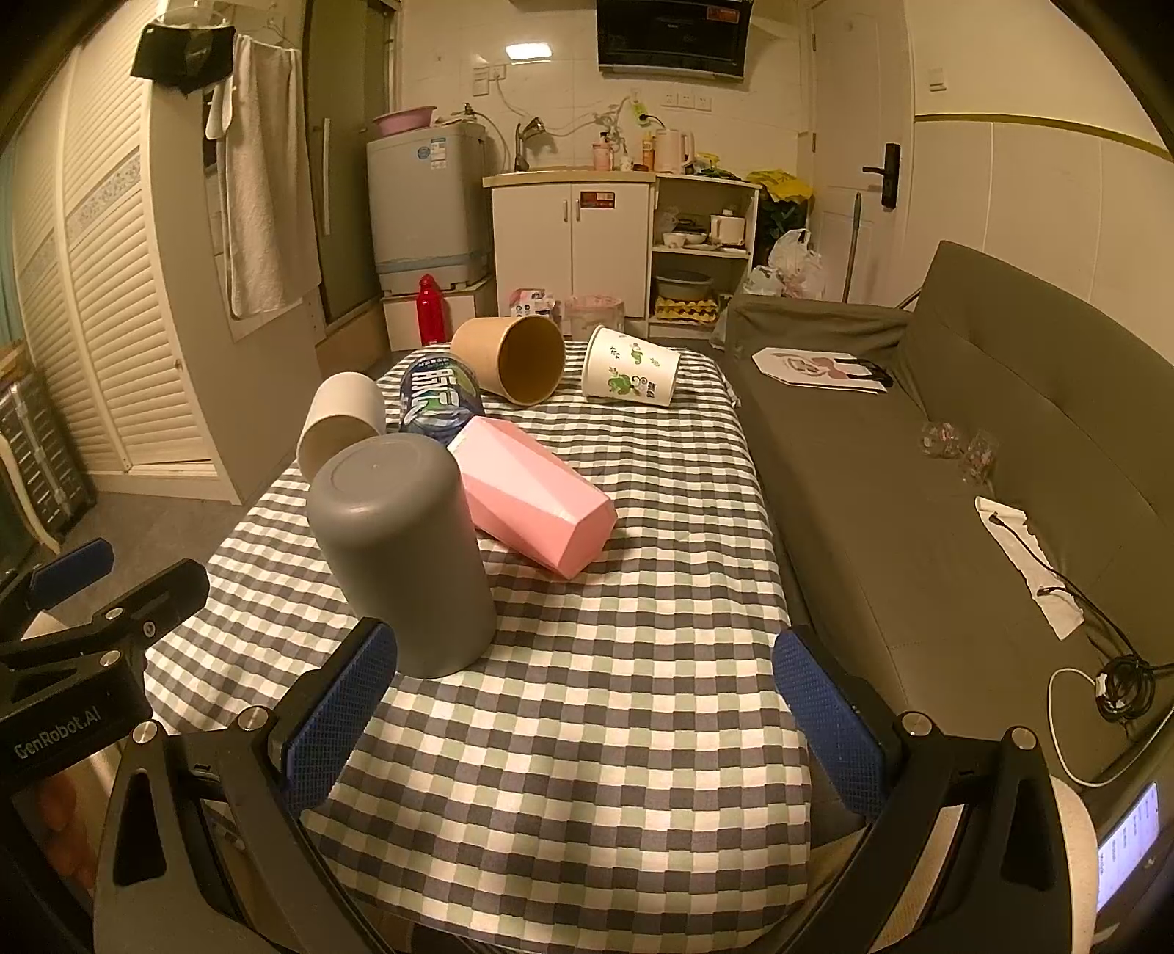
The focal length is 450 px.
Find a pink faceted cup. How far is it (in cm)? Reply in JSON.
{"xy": [535, 503], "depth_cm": 23.5}
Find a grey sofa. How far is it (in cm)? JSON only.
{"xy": [954, 470], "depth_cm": 68.8}
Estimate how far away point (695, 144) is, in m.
1.74
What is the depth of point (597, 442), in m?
0.37
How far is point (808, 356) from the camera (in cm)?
106.9
